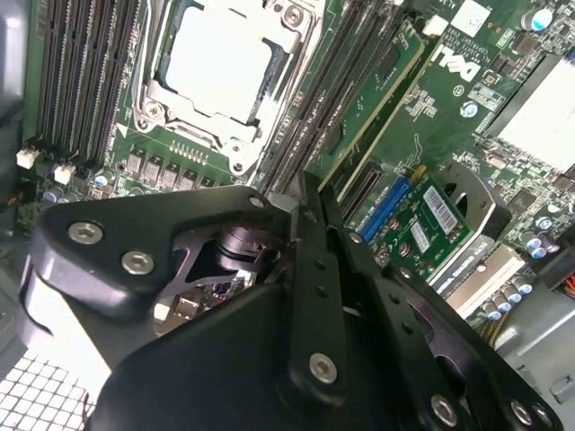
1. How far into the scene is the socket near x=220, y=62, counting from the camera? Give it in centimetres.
16.8 centimetres
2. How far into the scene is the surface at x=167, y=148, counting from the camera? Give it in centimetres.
19.8 centimetres
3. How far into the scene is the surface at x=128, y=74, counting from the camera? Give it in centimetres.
17.9 centimetres
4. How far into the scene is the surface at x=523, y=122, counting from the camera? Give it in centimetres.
16.9 centimetres
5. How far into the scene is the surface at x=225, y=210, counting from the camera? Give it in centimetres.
10.3 centimetres
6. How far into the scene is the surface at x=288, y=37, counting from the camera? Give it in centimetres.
16.2 centimetres
